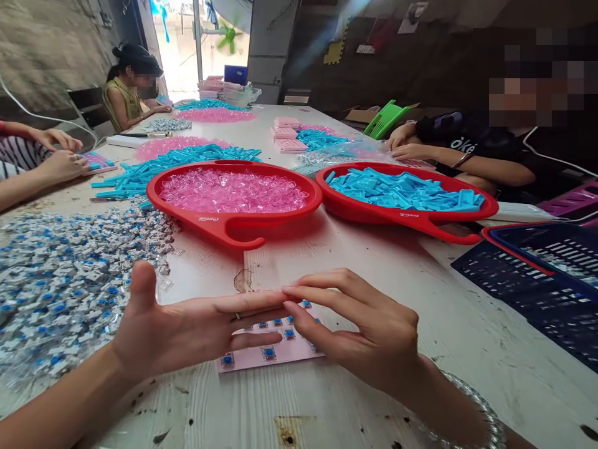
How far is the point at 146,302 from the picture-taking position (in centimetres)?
12.3

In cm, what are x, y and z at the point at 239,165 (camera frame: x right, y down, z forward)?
(-13.7, -18.4, 43.7)

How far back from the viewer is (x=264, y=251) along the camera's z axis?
36.1cm

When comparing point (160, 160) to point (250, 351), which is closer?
point (250, 351)

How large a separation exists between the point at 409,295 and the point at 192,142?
78.0 cm

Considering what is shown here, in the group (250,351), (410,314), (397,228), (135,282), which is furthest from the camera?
(397,228)

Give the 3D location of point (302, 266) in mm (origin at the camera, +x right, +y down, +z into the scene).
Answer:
(4, 96, 355)

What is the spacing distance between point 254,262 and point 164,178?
27.9cm

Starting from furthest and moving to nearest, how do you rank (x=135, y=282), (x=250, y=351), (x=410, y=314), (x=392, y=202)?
1. (x=392, y=202)
2. (x=250, y=351)
3. (x=410, y=314)
4. (x=135, y=282)

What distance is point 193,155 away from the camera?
485 mm

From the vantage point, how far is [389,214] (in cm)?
38.9

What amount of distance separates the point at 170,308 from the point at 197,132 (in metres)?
1.094

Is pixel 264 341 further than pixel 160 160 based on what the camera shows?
No

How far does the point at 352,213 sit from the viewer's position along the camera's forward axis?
1.417 feet

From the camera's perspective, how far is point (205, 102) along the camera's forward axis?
1.308 m

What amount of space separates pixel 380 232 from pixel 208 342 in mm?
436

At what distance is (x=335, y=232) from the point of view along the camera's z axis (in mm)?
462

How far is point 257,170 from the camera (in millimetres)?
450

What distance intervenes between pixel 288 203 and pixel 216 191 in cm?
15.5

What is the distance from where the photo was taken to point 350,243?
0.442 m

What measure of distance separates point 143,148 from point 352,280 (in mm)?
826

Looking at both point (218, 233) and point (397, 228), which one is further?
point (397, 228)

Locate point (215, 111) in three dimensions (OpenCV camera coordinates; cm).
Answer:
(-49.8, -93.0, 109.7)
